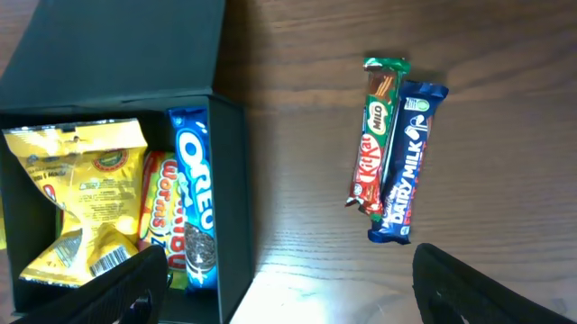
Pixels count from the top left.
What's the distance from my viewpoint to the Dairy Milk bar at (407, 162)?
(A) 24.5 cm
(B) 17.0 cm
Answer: A
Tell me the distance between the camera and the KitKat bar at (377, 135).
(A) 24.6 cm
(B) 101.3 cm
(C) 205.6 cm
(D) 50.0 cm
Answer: A
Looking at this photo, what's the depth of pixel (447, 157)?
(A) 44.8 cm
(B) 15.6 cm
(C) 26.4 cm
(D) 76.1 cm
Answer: C
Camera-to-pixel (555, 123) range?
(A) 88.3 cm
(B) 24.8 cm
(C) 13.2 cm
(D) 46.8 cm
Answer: B
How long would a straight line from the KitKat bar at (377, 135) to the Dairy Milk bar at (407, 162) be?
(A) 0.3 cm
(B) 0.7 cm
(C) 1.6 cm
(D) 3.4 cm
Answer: D
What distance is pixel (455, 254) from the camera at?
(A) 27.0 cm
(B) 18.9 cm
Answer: A
